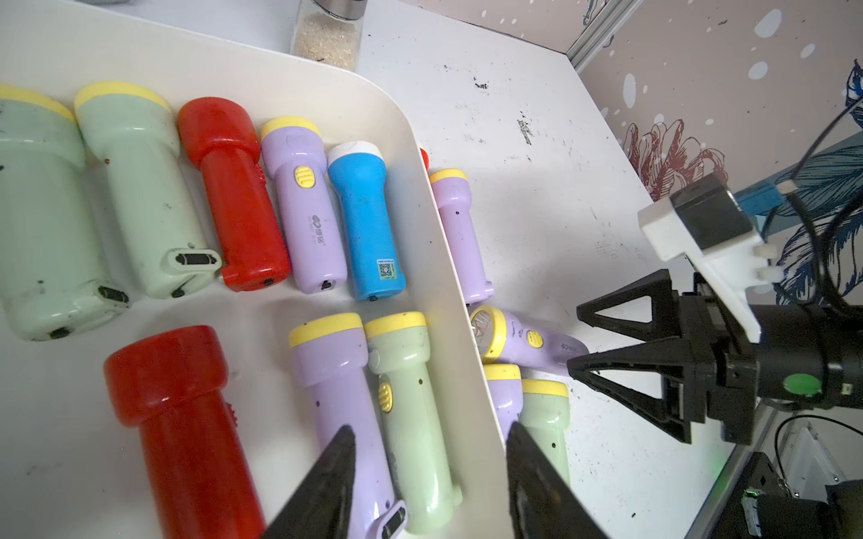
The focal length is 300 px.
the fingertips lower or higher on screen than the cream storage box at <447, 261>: Lower.
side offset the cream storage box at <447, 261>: Right 1.2cm.
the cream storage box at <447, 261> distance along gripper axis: 11.9cm.
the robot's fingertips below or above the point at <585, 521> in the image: Above.
